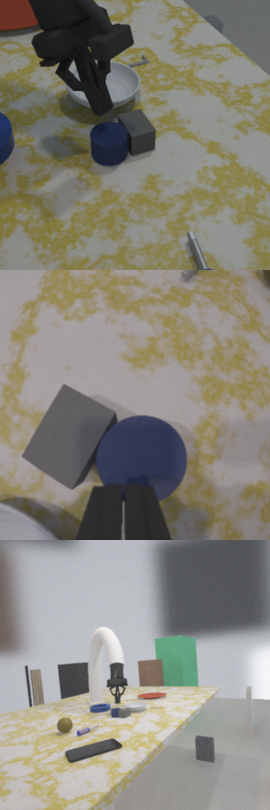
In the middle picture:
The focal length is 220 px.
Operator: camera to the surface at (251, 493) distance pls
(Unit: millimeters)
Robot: 138 mm
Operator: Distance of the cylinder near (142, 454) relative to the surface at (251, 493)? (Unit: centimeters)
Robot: 9.9 cm
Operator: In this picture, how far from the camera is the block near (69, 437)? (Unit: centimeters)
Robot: 11.0 cm
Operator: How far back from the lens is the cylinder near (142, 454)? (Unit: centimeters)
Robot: 10.9 cm
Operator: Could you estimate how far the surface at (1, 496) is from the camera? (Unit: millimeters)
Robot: 129 mm
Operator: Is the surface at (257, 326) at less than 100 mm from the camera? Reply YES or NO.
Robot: NO
